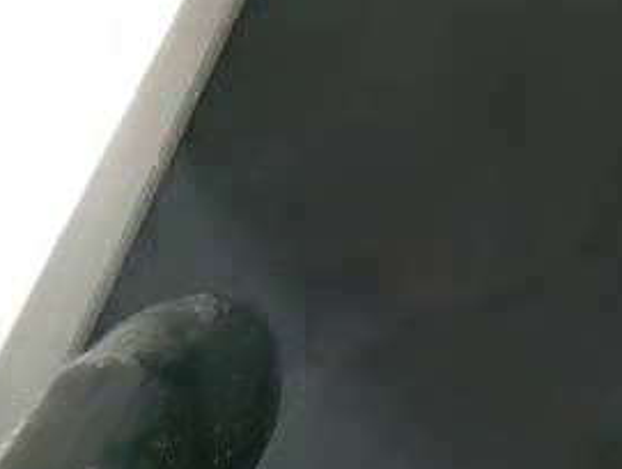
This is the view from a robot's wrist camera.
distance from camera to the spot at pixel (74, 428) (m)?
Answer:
0.070 m
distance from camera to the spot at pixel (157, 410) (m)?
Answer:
0.074 m
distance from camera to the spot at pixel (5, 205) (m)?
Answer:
0.148 m
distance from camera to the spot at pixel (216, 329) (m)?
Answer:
0.091 m
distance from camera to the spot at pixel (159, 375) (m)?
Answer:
0.077 m
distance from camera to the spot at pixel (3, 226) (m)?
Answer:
0.146 m
